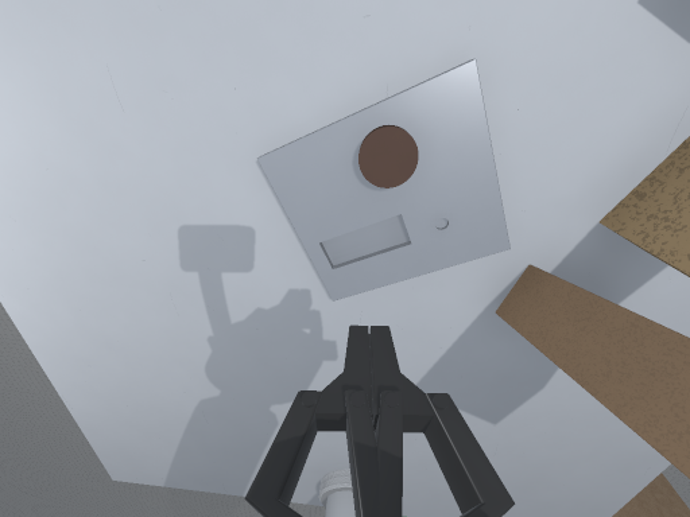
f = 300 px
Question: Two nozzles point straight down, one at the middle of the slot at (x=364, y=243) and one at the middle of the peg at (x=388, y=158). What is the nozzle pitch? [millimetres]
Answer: about 66 mm

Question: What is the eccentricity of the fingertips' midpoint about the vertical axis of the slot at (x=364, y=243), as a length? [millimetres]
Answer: about 15 mm

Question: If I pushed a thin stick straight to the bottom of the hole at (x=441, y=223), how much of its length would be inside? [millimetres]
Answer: about 3 mm

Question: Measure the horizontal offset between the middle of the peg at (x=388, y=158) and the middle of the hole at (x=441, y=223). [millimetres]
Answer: about 63 mm

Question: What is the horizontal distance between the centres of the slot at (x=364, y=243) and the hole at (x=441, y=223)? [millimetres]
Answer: about 58 mm

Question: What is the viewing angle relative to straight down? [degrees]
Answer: about 30°

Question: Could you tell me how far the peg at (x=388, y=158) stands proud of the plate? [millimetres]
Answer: about 10 mm

